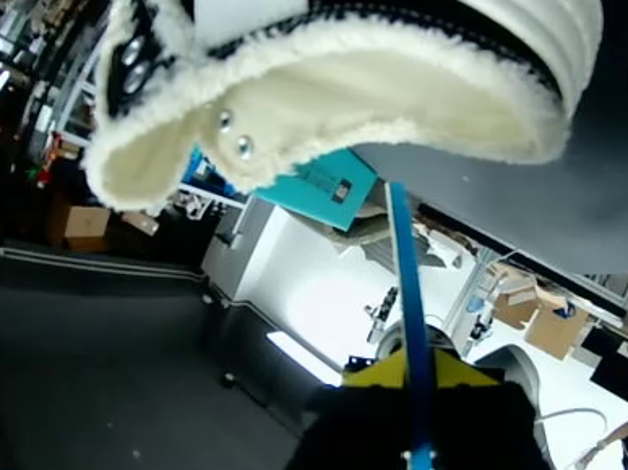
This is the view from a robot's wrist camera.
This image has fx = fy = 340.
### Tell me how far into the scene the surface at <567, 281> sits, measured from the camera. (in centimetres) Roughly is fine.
approximately 101 centimetres

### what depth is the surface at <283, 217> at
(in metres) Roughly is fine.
approximately 4.25 metres

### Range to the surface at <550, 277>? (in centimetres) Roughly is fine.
approximately 104 centimetres

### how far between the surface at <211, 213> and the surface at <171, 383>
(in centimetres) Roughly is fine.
approximately 210 centimetres

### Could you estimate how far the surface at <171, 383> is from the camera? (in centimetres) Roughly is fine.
approximately 317 centimetres

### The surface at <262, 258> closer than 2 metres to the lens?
no

